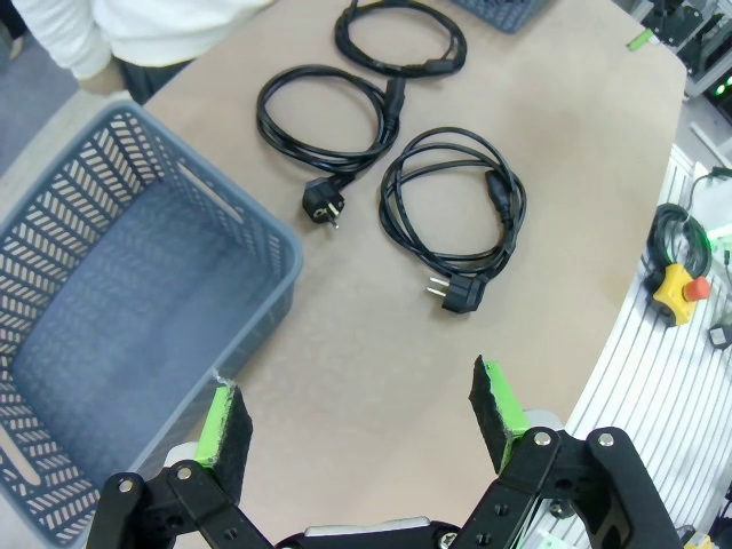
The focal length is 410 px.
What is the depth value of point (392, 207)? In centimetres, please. I'd say 42.0 cm.
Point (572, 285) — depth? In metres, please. About 0.426 m from the camera.
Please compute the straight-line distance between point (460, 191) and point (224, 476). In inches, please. I'd say 15.4 in.
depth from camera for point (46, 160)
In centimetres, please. Maybe 127.7 cm.
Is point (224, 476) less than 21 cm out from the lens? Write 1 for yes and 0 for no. 1
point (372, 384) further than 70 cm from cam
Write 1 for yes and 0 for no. 0
